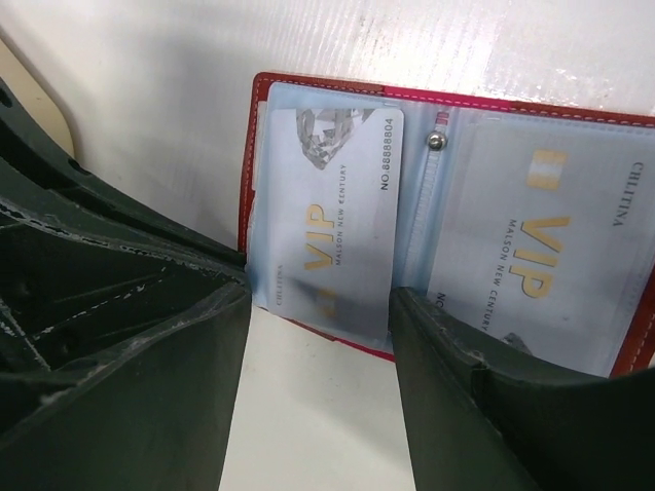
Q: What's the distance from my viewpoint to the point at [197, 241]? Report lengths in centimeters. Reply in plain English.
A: Measured from the camera, the point at [197, 241] is 17.1 centimeters away.
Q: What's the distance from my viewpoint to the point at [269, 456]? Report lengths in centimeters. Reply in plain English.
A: Measured from the camera, the point at [269, 456] is 20.6 centimeters away.
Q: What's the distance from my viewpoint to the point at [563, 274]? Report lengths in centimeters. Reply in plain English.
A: Measured from the camera, the point at [563, 274] is 12.9 centimeters away.
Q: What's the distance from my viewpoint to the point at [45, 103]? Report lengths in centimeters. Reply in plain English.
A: Measured from the camera, the point at [45, 103] is 22.6 centimeters away.
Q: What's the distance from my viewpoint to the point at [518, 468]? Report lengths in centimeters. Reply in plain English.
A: Measured from the camera, the point at [518, 468] is 5.8 centimeters away.
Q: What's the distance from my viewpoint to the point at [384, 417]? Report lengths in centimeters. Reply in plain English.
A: Measured from the camera, the point at [384, 417] is 17.2 centimeters away.
